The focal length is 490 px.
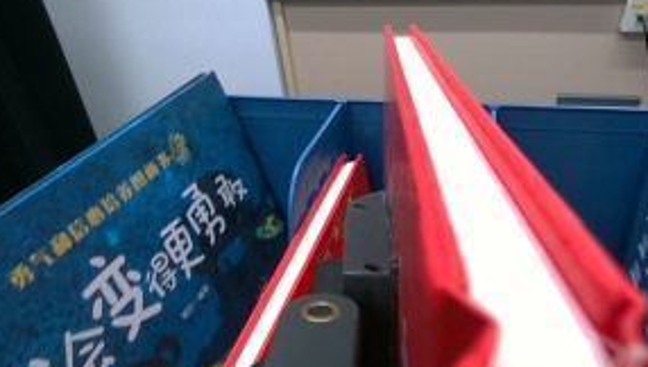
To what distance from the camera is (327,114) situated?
0.931ft

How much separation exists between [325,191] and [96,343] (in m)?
0.118

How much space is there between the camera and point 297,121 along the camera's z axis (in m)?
0.292

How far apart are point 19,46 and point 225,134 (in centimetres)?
138.7

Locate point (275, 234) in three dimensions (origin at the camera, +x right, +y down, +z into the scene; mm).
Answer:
(-31, 33, 322)

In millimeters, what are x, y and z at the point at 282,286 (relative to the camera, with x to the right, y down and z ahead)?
(-16, 40, 193)

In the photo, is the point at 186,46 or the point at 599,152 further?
the point at 186,46

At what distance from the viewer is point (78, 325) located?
20.1cm

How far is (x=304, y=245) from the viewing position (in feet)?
0.697

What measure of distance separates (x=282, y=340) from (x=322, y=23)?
1.418 m

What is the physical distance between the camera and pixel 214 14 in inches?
58.42

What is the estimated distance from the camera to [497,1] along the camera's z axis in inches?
47.96

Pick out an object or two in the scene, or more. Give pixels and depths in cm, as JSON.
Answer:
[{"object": "blue book", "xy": [98, 304], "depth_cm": 21.0}]

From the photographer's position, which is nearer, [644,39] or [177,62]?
[644,39]

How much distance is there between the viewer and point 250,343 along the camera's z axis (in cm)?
17.1

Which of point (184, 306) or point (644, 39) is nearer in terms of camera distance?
point (184, 306)

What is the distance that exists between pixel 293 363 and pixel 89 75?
1897 millimetres

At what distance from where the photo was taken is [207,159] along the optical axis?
0.276 metres
